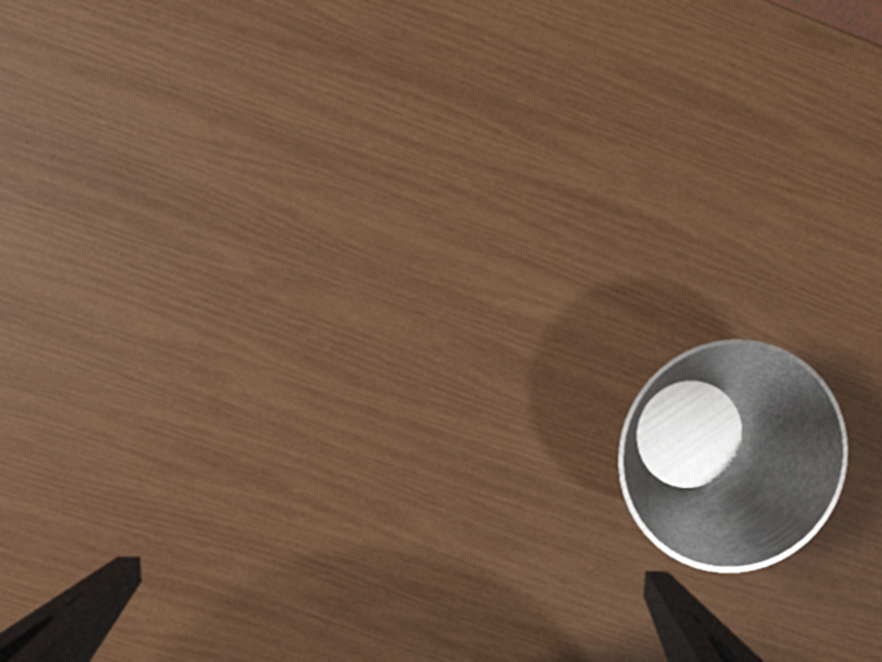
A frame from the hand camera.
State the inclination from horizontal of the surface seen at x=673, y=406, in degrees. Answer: 0
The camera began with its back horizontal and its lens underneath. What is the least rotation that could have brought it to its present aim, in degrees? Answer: 5
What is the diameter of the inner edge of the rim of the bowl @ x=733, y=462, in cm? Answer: 8.0
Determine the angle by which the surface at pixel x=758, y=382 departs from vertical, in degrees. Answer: 25
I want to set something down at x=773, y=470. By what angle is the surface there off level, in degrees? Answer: 65
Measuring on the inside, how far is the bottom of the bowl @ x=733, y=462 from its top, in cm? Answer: 4.0
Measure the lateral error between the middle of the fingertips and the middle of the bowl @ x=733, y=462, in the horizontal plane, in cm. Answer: 12.1
